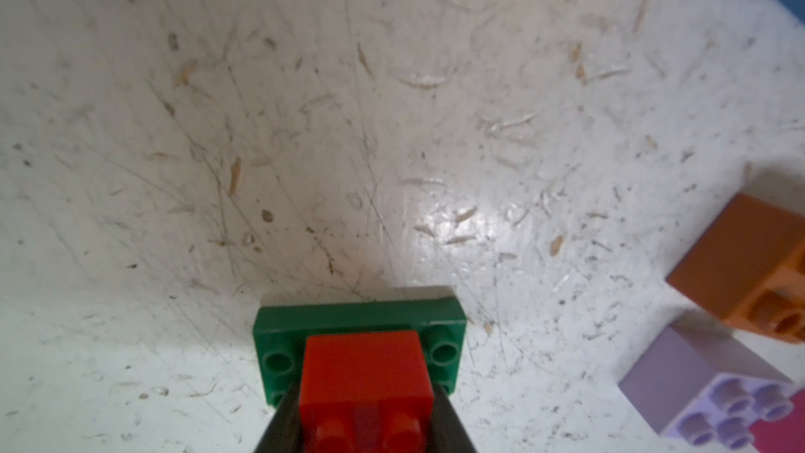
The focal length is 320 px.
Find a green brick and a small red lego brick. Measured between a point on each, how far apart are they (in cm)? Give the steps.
Green brick: at (284, 325), depth ≈ 9.0 cm
Small red lego brick: at (365, 399), depth ≈ 7.2 cm
Difference in the image plane ≈ 2.6 cm
Depth difference = 9.0 − 7.2 = 1.8 cm
Distance = √(difference in the image plane² + depth difference²) = √(2.6² + 1.8²) = 3.2 cm
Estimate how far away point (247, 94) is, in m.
0.072
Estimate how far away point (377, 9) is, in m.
0.066
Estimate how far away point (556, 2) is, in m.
0.068
